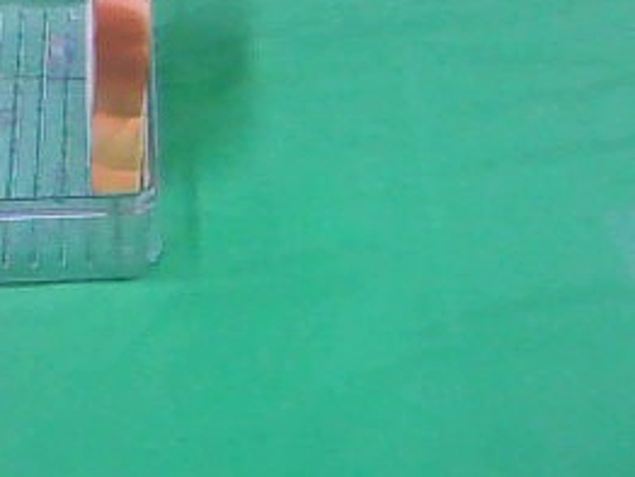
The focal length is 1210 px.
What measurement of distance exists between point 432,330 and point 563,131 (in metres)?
0.126

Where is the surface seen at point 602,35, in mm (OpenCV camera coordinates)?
(127, -91, 572)

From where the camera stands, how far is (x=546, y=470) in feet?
1.345

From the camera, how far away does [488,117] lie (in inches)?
20.81

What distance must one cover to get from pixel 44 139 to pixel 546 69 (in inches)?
8.73

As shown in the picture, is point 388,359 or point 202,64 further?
point 202,64

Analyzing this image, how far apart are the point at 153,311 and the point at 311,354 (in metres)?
0.061

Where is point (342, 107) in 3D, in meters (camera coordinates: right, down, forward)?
(0.010, -0.056, 0.527)

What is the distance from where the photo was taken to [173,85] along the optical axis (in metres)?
0.530

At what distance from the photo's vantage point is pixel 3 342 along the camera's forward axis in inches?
16.87

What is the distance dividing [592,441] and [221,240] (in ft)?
0.507

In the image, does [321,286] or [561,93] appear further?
[561,93]

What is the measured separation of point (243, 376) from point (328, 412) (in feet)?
0.108

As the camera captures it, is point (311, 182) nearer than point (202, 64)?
Yes

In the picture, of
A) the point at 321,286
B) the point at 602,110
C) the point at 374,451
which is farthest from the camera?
the point at 602,110

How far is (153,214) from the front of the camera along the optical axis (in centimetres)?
47.7

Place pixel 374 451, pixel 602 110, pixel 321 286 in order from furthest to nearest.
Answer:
pixel 602 110, pixel 321 286, pixel 374 451

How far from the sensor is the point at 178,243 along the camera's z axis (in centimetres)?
46.7

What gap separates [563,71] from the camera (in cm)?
55.3

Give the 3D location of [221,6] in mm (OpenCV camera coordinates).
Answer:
(-45, -108, 570)

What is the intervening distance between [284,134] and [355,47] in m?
0.067

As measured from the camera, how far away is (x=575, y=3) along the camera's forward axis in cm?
58.6

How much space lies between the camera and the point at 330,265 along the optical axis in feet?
1.526
